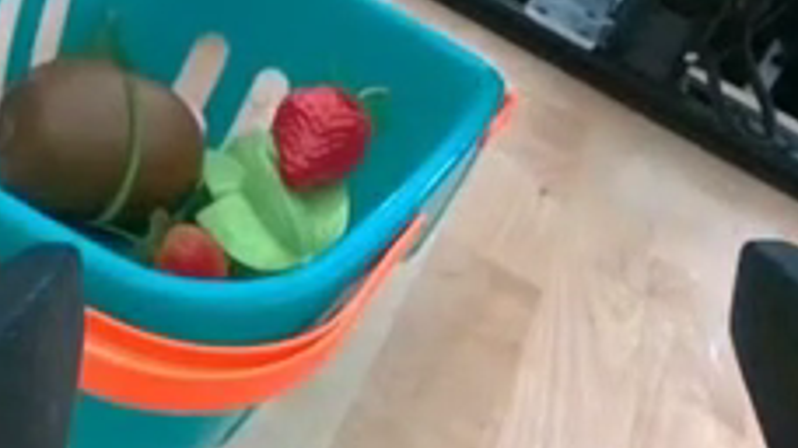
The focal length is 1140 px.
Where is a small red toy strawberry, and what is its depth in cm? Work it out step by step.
Pixel: (320, 127)
Edges: (323, 85), (323, 183)
Span in the image = 183 - 85 = 98 px
Physical span ≈ 3.1 cm
Depth = focal length * physical span / span in the image = 1140 * 3.1 / 98 = 36.1 cm
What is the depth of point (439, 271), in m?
0.444
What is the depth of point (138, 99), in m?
0.357
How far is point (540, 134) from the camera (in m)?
0.608
